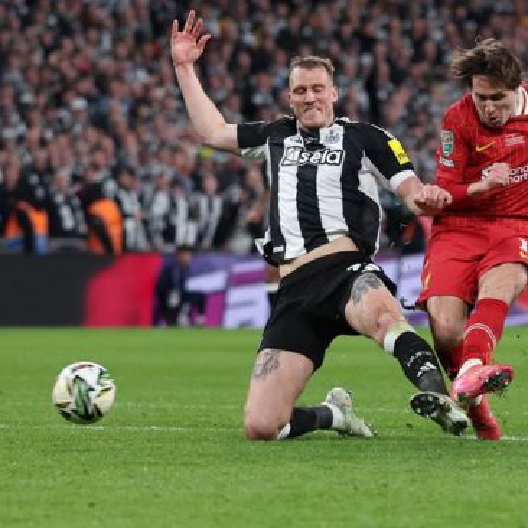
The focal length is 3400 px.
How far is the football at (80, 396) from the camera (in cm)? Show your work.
Opposite edges: (51, 392), (116, 392)
True span ~ 31.0 cm
Apparent span = 116 - 51 = 65 px
Distance from the camera = focal length * true span / apparent span = 3400 * 31.0 / 65 = 1621.5 cm
